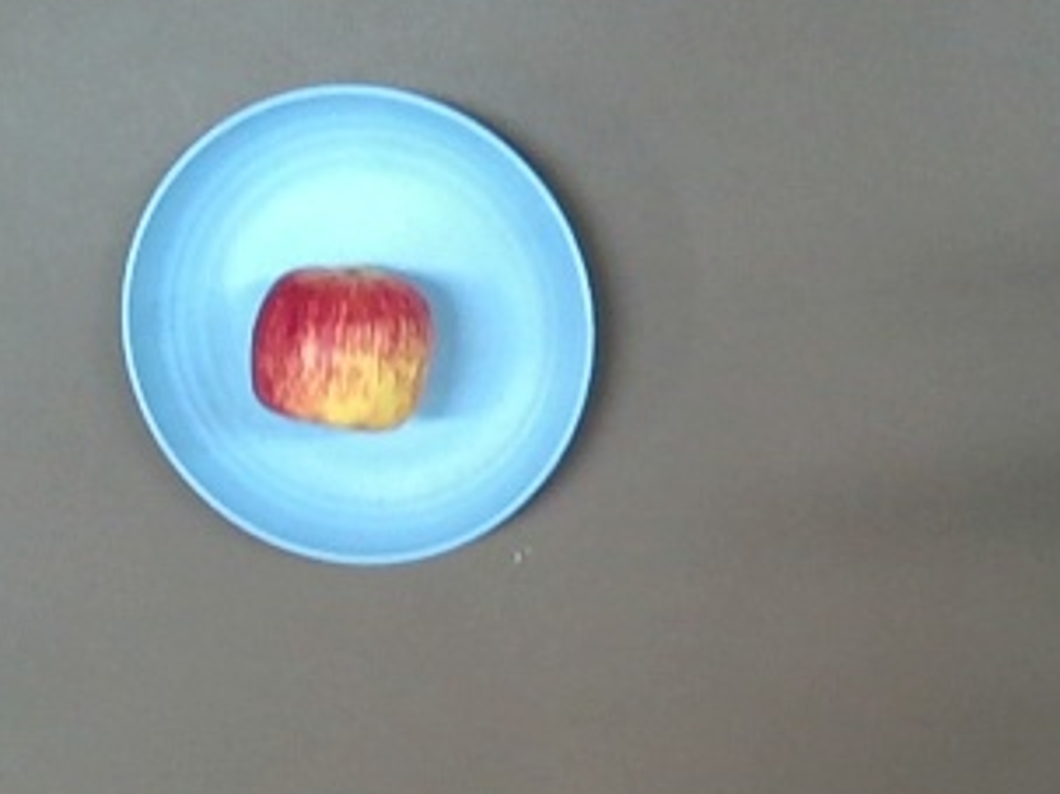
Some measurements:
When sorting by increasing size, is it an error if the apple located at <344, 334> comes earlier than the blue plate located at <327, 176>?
no
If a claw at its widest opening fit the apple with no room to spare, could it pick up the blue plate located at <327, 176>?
no
